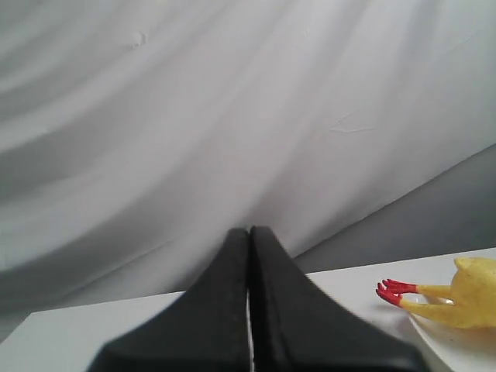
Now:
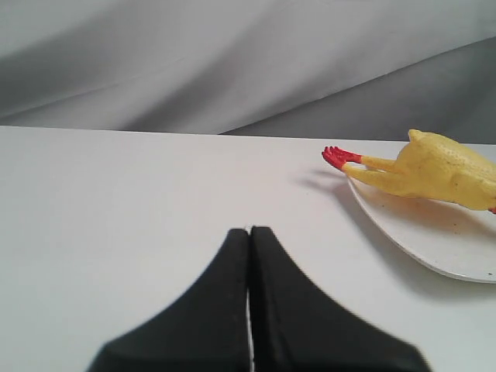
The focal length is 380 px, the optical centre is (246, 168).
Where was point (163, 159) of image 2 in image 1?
hidden
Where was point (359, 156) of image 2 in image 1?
[415, 286]
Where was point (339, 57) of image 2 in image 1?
[370, 179]
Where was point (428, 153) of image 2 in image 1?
[479, 282]
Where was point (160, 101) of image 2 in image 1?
[212, 249]
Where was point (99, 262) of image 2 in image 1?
out of view
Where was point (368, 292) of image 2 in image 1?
out of view
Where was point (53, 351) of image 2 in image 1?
out of view
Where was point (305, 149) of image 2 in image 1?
[359, 281]
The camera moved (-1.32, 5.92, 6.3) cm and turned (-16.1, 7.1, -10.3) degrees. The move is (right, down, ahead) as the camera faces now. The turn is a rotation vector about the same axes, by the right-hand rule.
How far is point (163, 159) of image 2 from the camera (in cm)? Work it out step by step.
Same point in image 1: hidden, so can't triangulate
Estimated depth ≈ 60.5 cm
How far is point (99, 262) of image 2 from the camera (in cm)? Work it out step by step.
Same point in image 1: out of view, so can't triangulate
Estimated depth ≈ 39.3 cm
